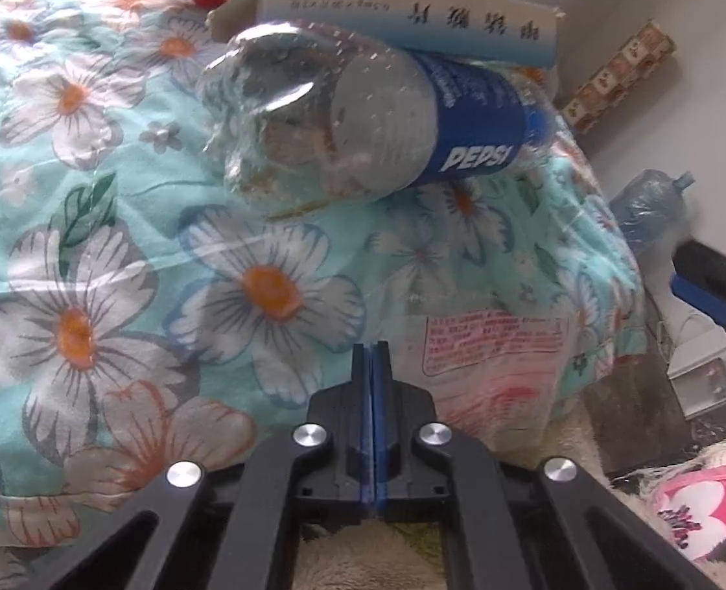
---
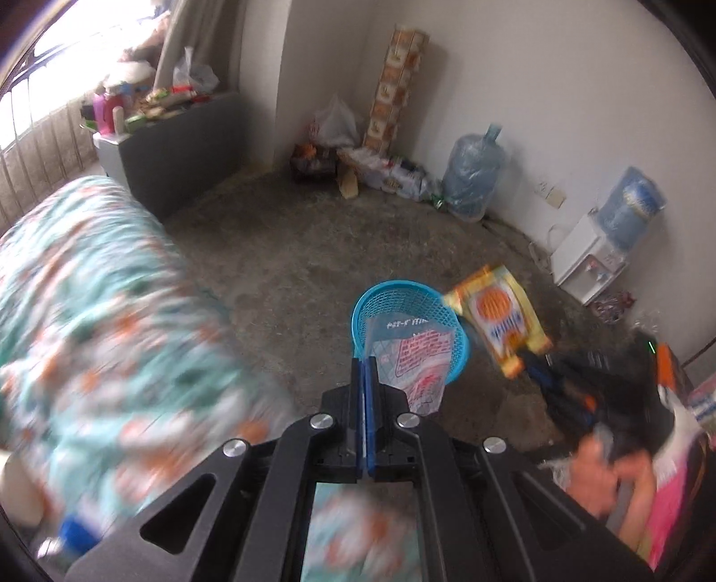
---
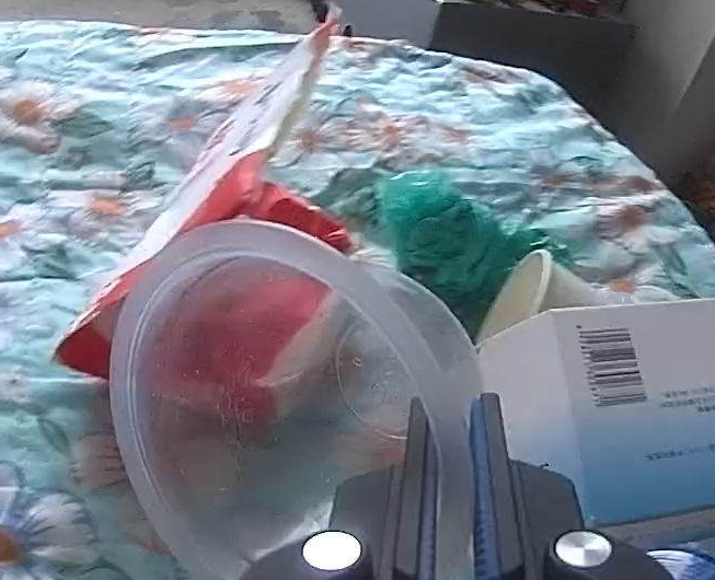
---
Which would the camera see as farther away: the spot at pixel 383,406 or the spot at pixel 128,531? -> the spot at pixel 128,531
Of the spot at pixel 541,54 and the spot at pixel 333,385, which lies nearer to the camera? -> the spot at pixel 333,385
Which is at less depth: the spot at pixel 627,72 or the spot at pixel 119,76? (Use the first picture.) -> the spot at pixel 119,76
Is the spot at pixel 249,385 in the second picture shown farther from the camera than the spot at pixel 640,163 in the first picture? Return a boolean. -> false
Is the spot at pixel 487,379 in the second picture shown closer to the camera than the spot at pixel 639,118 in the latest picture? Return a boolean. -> true
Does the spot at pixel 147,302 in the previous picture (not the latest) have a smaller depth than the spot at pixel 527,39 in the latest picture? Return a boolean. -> true
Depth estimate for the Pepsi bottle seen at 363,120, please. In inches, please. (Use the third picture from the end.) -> 5.5 in
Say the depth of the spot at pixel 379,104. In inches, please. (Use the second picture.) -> 42.3 in
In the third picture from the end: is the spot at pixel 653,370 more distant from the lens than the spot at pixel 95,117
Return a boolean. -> true
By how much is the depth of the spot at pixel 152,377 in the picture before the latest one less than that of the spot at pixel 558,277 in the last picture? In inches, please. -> 6.4 in
